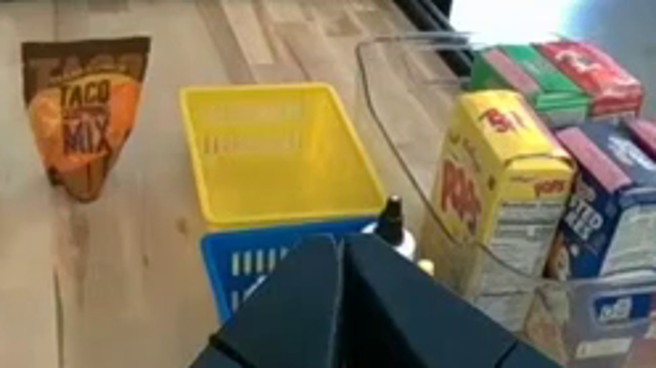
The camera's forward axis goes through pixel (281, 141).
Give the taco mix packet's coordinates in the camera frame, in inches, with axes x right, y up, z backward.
(-4.8, 1.6, -21.5)

